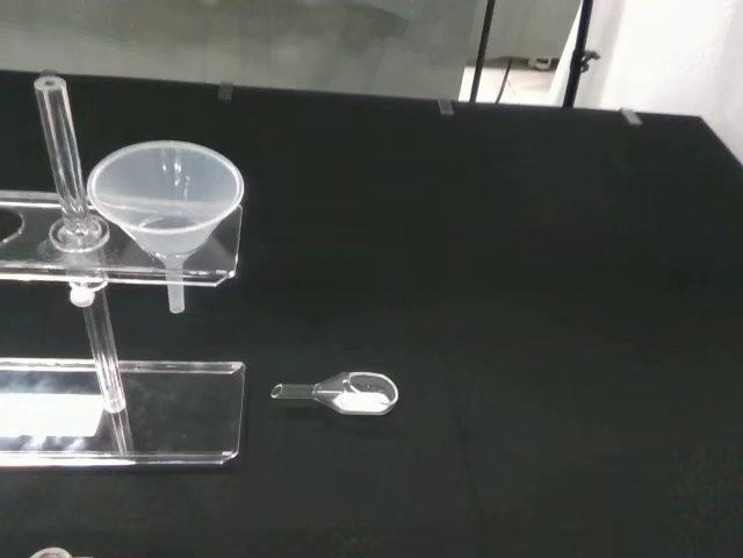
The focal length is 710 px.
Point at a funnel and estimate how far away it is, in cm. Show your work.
Pixel: (168, 192)
Opposite edges: (135, 240), (235, 166)
Size in the image = √((235 - 135)² + (240 - 166)²) = 124 px
Real size ≈ 8.1 cm
Depth = focal length · real size / size in the image = 710 · 8.1 / 124 = 46.4 cm
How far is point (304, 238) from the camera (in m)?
0.762
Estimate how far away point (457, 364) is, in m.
0.653
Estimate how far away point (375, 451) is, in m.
0.571
